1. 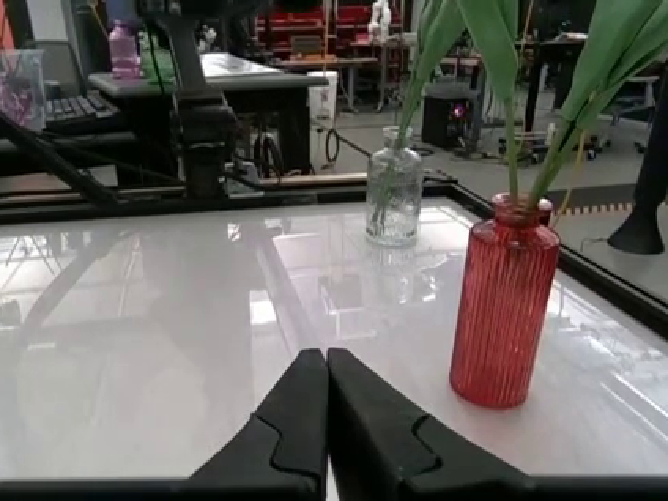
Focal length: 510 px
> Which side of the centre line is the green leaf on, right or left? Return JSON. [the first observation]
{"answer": "right"}
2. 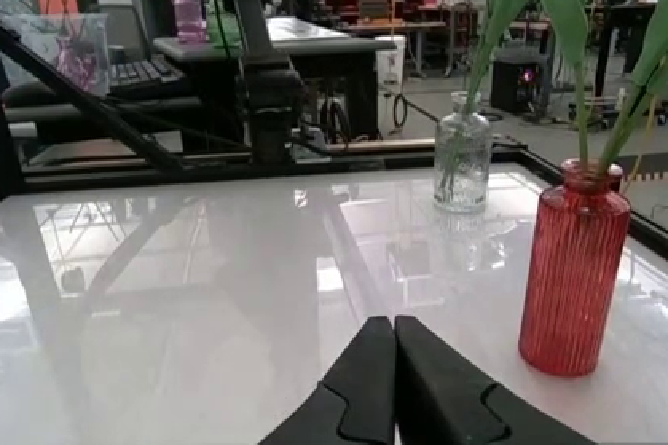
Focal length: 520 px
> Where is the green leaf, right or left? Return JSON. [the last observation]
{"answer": "right"}
